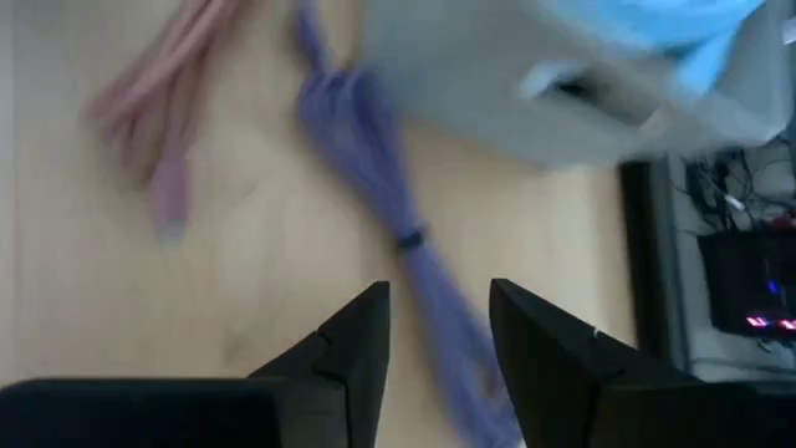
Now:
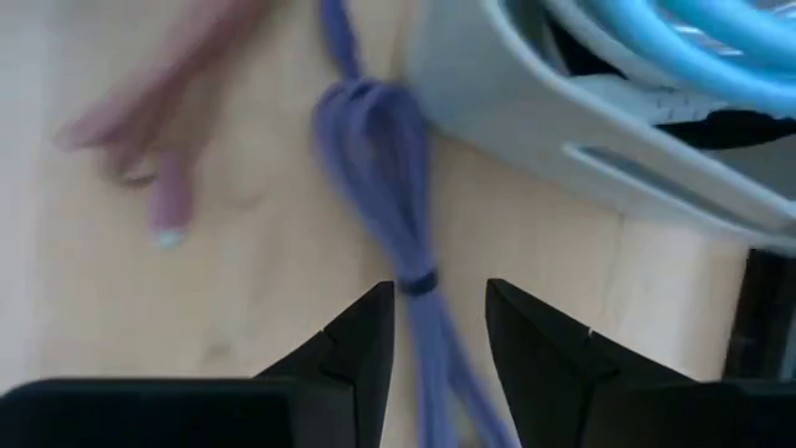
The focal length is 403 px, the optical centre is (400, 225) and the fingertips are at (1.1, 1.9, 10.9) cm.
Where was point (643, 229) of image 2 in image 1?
[554, 178]
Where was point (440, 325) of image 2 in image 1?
[438, 276]
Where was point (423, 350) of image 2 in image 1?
[426, 304]
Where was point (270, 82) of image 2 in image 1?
[249, 80]
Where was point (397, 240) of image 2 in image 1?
[390, 202]
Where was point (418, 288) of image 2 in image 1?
[413, 241]
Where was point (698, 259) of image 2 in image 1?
[590, 195]
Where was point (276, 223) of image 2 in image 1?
[275, 208]
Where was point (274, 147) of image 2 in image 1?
[261, 140]
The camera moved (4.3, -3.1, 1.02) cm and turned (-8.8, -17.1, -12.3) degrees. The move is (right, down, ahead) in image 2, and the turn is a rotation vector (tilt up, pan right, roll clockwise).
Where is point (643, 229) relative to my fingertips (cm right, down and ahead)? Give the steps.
Same point in image 1: (554, 178)
Lens distortion: small
Without the rotation = (554, 178) rotated by (8.8, 17.1, 12.3) degrees = (737, 155)
Shift in x = 737 - 643 = 94 px
Pixels from centre = 737 - 400 = 337 px
Depth = (focal length * move right - pixels from centre * move ahead) / shift = (403 * 4.3 - 337 * 1.02) / 94 = (1732.9 - 343.74) / 94 = 1389.16 / 94 = 14.8 cm
Right of the camera = (x - centre x) * depth / focal length = (643 - 400) * 14.8 / 403 = 8.9 cm
Down from the camera = (y - centre y) * depth / focal length = (229 - 225) * 14.8 / 403 = 0.1 cm
From the fingertips = (right, down, depth) - fingertips = (8.9, 0.1, 14.8) - (1.1, 1.9, 10.9) = (7.8, -1.8, 3.9) cm
Between the fingers? no
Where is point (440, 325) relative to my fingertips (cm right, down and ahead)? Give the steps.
Same point in image 1: (438, 276)
Lens distortion: small
Without the rotation = (438, 276) rotated by (8.8, 17.1, 12.3) degrees = (559, 236)
Shift in x = 559 - 440 = 119 px
Pixels from centre = 559 - 400 = 159 px
Depth = (focal length * move right - pixels from centre * move ahead) / shift = (403 * 4.3 - 159 * 1.02) / 119 = (1732.9 - 162.18) / 119 = 1570.72 / 119 = 13.2 cm
Right of the camera = (x - centre x) * depth / focal length = (440 - 400) * 13.2 / 403 = 1.3 cm
Down from the camera = (y - centre y) * depth / focal length = (325 - 225) * 13.2 / 403 = 3.3 cm
From the fingertips = (right, down, depth) - fingertips = (1.3, 3.3, 13.2) - (1.1, 1.9, 10.9) = (0.2, 1.4, 2.3) cm
Between the fingers? no
